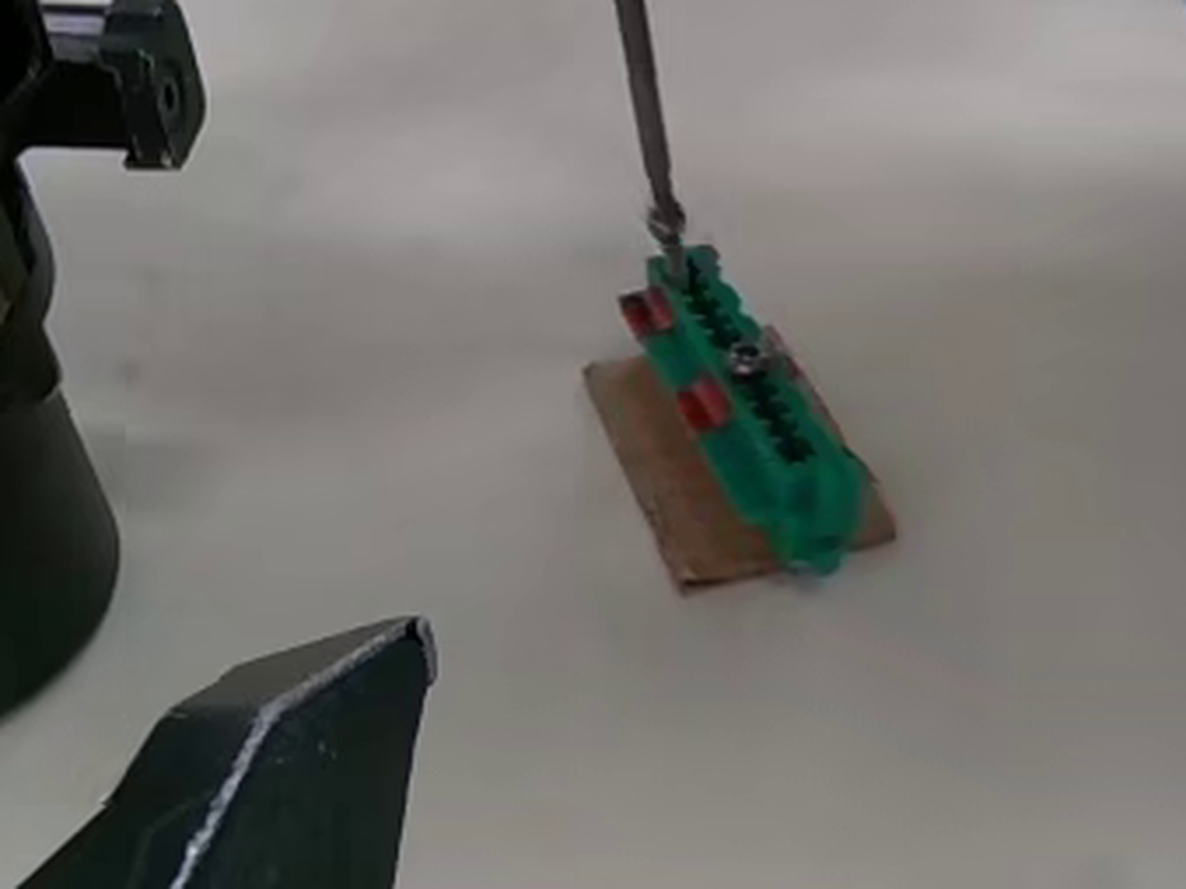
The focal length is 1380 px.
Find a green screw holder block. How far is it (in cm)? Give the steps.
Pixel: (785, 474)
Endpoints: (702, 443), (800, 376)
Size in the image = sqrt((800 - 702)^2 + (443 - 376)^2) = 119 px
Physical size ≈ 1.4 cm
Distance = focal length * physical size / size in the image = 1380 * 1.4 / 119 = 16.2 cm
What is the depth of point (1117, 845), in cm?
14.3
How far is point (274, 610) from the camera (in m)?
0.157
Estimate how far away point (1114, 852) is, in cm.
14.3
